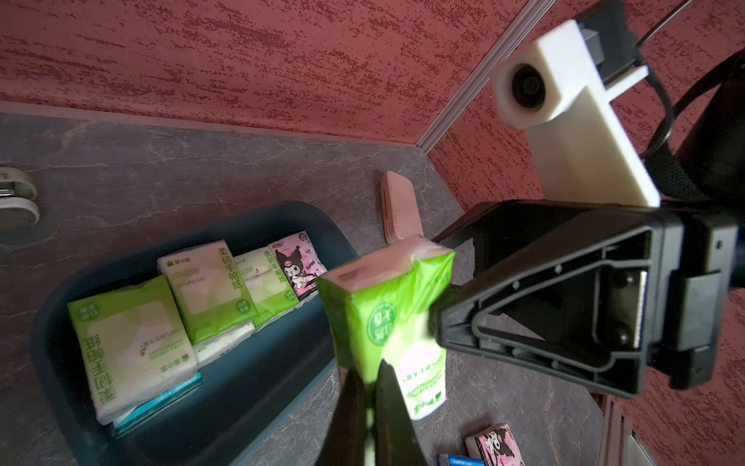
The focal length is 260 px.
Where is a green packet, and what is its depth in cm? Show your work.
Pixel: (136, 348)
Opposite edges: (118, 290), (149, 399)
Apparent size = sqrt((149 - 118)^2 + (399 - 290)^2) = 113 px
Real size: about 7.3 cm
Depth = focal length * real size / apparent size = 260 * 7.3 / 113 = 16.8 cm
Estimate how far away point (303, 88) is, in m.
0.46
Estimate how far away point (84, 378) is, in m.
0.17
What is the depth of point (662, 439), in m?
0.54
